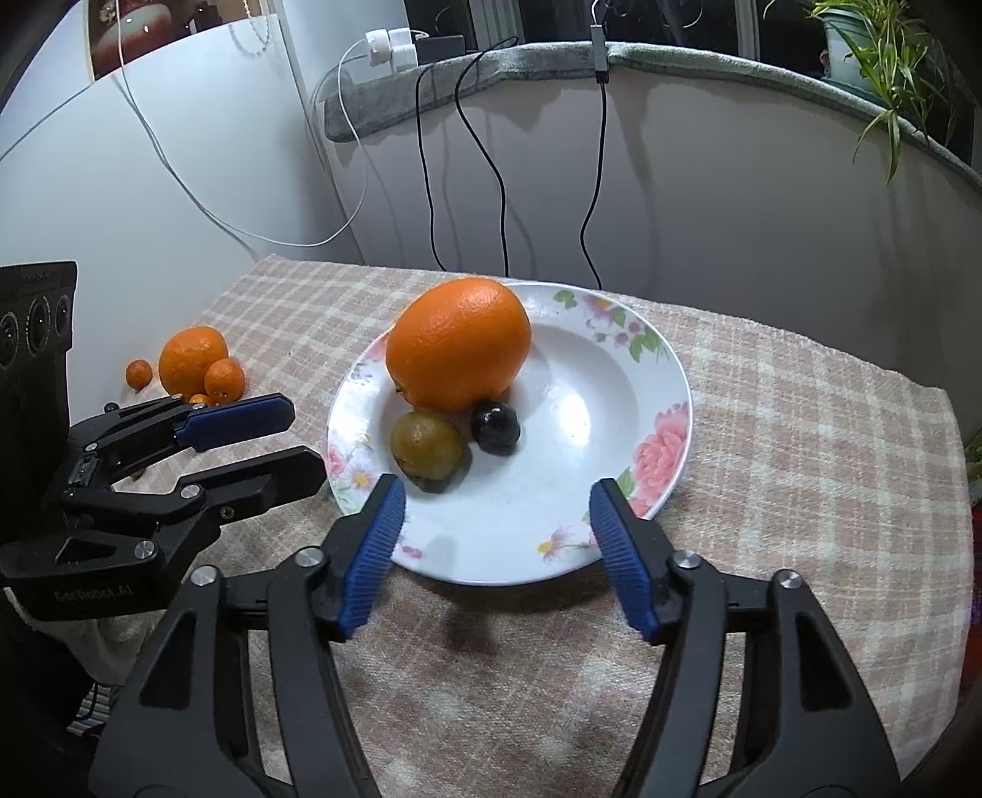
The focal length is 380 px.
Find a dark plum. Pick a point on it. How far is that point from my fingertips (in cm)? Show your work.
Where the fingertips would meet: at (497, 492), depth ≈ 12.9 cm
Dark plum: at (496, 427), depth ≈ 17.5 cm
Forward = object depth - fingertip depth = 17.5 - 12.9 = 4.6 cm
Right of the fingertips ≈ 0.0 cm
Down from the fingertips ≈ -1.8 cm
Distance = √(forward² + right² + down²) = √(4.6² + 0.0² + (-1.8)²) = 4.9 cm
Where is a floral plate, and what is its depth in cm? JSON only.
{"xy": [614, 381], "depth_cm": 18.9}
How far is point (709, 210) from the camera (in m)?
0.325
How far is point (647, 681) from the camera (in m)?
0.105
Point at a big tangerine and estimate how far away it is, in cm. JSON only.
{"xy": [192, 360], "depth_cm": 23.8}
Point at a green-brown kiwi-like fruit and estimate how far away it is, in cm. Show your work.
Pixel: (425, 452)
Opposite edges: (398, 418), (455, 475)
Apparent span = √((455 - 398)² + (475 - 418)²) = 81 px
True span ≈ 3.8 cm
Depth = focal length × true span / apparent span = 380 × 3.8 / 81 = 17.8 cm
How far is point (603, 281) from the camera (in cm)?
46.3
